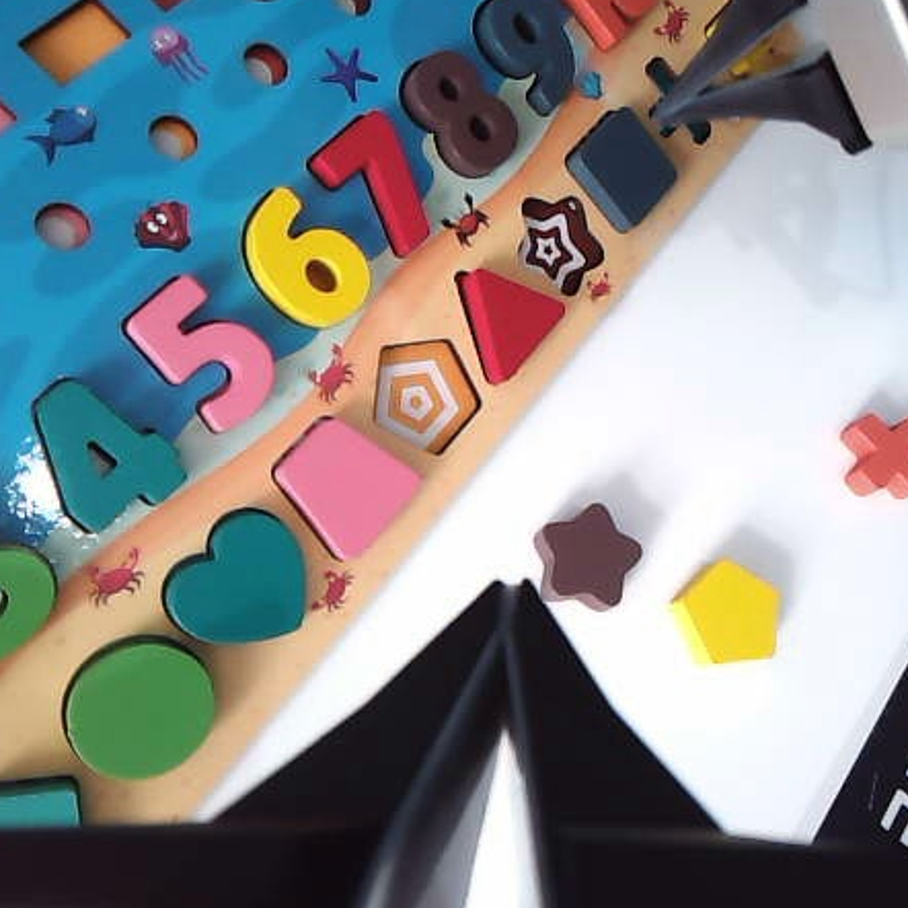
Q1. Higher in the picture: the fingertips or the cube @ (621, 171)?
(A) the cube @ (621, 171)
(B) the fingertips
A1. A

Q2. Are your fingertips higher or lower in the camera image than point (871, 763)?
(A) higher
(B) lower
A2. A

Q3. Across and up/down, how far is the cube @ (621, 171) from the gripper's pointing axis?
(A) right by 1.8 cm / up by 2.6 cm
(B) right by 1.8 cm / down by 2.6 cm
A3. A

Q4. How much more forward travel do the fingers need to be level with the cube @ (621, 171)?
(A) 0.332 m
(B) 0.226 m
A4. B

